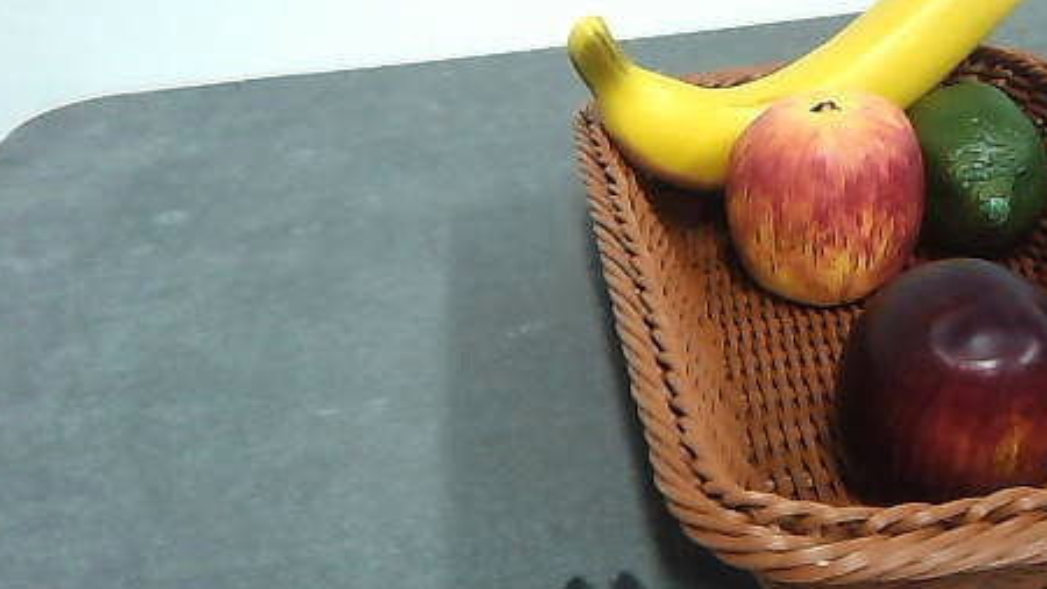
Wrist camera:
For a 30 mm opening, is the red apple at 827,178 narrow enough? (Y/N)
N
